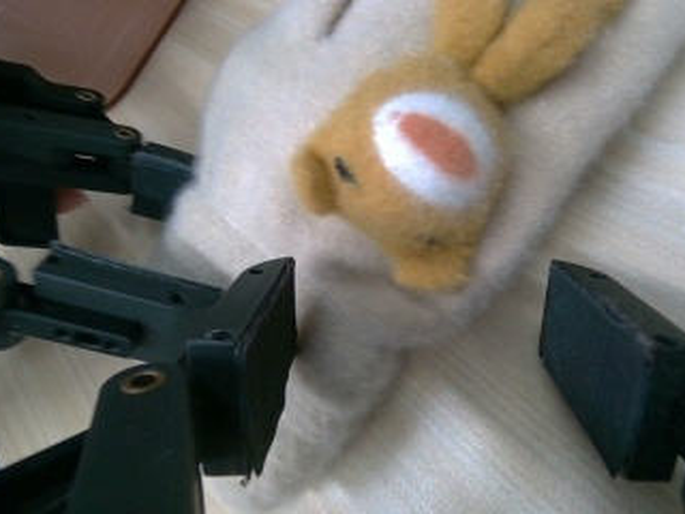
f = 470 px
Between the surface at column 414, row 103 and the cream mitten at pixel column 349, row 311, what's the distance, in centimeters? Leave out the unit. 5.3
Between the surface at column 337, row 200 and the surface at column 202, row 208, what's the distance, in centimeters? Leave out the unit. 5.3
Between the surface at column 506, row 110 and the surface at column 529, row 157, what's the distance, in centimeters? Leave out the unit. 1.3
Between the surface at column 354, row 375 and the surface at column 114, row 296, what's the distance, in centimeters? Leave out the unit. 6.1
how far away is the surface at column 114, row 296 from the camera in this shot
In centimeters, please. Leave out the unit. 11.2
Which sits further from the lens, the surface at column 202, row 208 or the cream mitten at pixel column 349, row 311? surface at column 202, row 208
